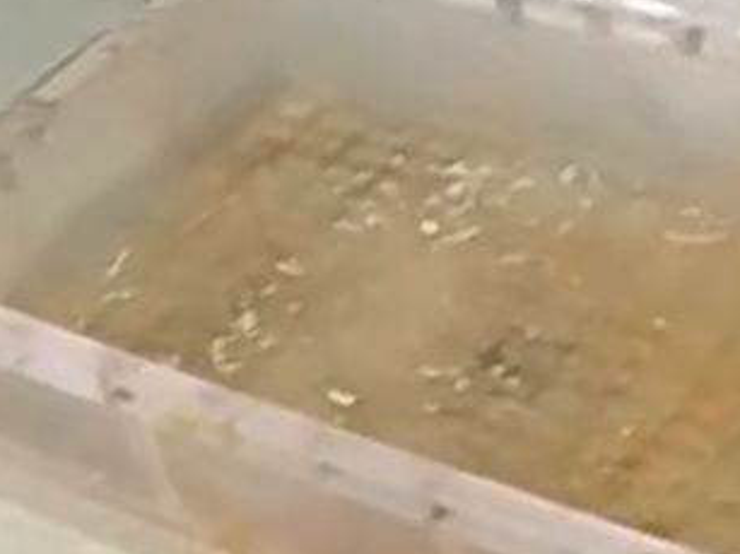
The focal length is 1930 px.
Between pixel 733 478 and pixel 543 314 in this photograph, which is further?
pixel 543 314

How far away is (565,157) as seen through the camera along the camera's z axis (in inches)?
53.27

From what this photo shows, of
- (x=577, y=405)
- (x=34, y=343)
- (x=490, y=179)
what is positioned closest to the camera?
(x=34, y=343)

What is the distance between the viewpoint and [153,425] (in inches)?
41.60

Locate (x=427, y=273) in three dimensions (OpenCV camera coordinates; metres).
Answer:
(0.038, -0.002, 1.282)

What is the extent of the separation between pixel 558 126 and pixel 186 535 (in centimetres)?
42.2

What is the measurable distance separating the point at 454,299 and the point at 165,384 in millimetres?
272

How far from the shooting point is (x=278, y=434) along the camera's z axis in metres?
0.994

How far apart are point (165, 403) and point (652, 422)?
305 millimetres

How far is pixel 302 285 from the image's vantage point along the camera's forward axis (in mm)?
1294

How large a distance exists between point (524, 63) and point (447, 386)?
0.274m

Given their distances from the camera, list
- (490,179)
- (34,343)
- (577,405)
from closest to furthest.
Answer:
1. (34,343)
2. (577,405)
3. (490,179)

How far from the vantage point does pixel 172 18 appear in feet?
4.646

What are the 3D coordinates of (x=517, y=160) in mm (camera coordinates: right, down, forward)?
(103, -82, 1363)

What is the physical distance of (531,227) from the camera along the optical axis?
131.1cm

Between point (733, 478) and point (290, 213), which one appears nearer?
point (733, 478)

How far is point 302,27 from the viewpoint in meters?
1.434

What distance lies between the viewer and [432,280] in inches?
50.31

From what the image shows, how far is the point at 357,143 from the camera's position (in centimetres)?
140.8

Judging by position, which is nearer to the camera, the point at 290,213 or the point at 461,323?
the point at 461,323

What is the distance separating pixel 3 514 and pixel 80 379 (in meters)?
0.130

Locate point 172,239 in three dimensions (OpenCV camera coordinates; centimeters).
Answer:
(-14.2, -2.7, 138.2)

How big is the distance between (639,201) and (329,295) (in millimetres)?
225
